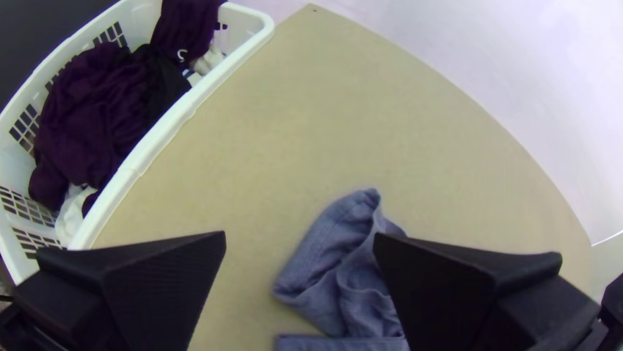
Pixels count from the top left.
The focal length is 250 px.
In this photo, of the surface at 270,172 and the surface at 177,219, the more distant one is the surface at 270,172.
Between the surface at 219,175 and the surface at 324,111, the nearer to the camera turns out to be the surface at 219,175.
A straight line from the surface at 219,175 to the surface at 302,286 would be 14 cm long.
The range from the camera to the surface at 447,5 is 40 cm.
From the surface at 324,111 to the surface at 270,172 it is 11 cm.
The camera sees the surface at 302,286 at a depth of 21 cm.
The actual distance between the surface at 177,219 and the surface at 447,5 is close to 63 cm.
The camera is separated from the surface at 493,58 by 44 cm.
